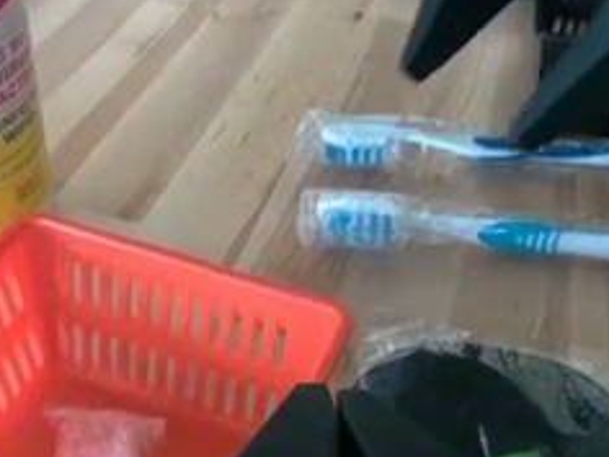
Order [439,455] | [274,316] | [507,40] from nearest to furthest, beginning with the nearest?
[439,455], [274,316], [507,40]

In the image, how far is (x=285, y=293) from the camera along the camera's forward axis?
0.792 ft

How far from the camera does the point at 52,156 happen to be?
39.1 cm

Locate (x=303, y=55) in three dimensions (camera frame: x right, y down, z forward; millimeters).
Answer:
(-2, -98, 488)

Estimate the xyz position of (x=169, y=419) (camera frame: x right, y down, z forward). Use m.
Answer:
(-0.044, 0.062, 0.267)

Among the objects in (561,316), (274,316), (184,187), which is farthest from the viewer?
(184,187)

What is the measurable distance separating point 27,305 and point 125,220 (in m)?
0.098

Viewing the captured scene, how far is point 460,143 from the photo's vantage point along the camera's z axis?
40.8cm

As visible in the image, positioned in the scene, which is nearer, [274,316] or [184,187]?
[274,316]

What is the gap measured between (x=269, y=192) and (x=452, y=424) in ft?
0.504

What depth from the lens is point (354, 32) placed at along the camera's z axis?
0.517 m

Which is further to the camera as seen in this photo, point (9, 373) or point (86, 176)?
point (86, 176)

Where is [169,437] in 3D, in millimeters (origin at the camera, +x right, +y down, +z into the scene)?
(-43, 67, 261)

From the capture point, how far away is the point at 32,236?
10.20 inches

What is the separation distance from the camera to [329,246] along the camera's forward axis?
0.350m

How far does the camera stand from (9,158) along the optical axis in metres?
0.303

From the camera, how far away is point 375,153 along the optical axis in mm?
394

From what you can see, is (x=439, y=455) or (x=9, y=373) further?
(x=9, y=373)

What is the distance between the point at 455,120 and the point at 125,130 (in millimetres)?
167

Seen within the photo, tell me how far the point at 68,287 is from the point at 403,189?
174 mm

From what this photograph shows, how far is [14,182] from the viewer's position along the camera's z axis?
12.19 inches

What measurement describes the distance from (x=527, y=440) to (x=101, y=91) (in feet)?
0.946

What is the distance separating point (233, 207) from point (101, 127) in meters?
0.093
